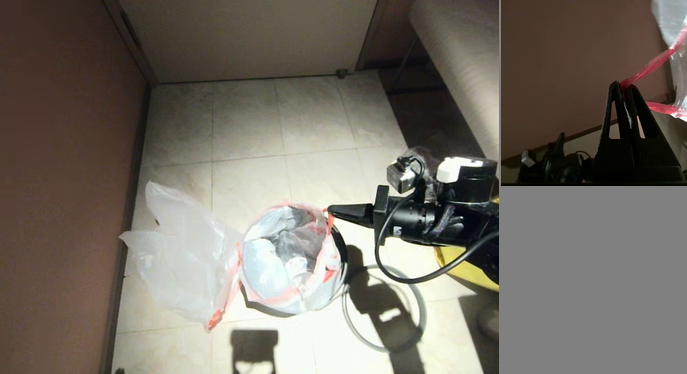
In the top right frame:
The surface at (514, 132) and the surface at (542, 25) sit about 45.6 centimetres from each other.
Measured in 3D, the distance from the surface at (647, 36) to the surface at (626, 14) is 13.9 centimetres.
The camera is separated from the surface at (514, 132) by 73.3 centimetres.
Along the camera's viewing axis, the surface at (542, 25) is 64.9 centimetres out.
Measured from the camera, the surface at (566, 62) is 70.6 centimetres away.
